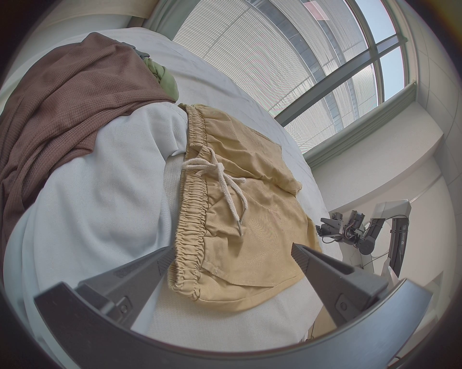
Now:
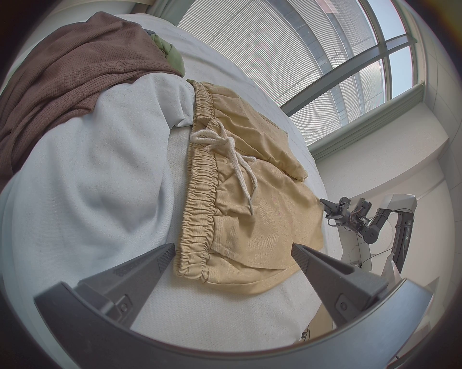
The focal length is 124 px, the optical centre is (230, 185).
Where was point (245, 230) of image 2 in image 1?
[233, 249]
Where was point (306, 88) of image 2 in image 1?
[301, 97]
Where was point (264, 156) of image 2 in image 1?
[255, 175]
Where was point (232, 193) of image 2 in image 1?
[221, 216]
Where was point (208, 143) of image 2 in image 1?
[200, 168]
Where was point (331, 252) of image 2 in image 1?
hidden
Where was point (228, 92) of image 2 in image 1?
[220, 115]
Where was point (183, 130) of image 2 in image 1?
[177, 158]
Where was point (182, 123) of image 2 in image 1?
[176, 152]
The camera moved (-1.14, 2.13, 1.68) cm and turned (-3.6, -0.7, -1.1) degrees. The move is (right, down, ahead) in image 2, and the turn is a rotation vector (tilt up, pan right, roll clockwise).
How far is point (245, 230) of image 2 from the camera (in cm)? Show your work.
Match in image 1: (233, 249)
Lens distortion: too large to triangulate
Depth ≈ 14.8 cm
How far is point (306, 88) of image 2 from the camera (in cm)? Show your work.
Match in image 1: (301, 97)
Lens distortion: too large to triangulate
Depth ≈ 98.3 cm
